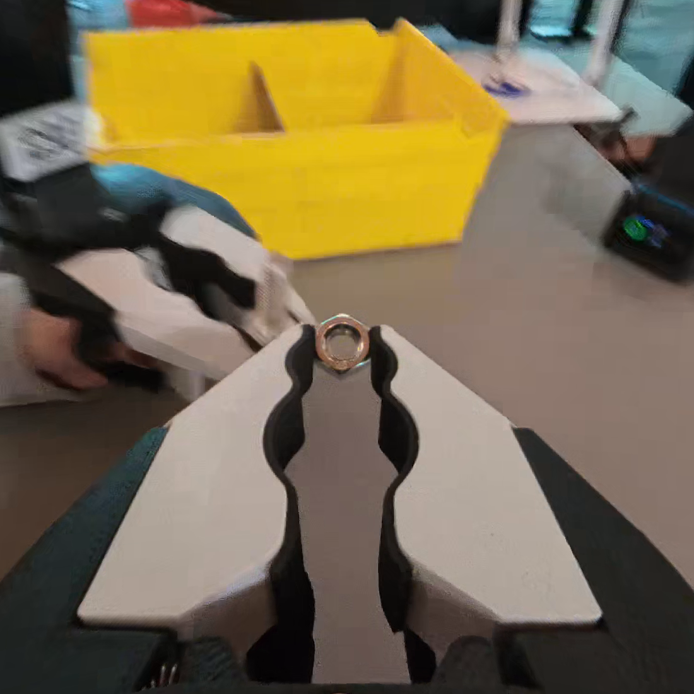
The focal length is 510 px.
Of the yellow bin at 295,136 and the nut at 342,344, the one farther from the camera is the yellow bin.
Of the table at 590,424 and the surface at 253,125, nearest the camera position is the table at 590,424.
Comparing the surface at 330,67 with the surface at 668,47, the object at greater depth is the surface at 668,47.
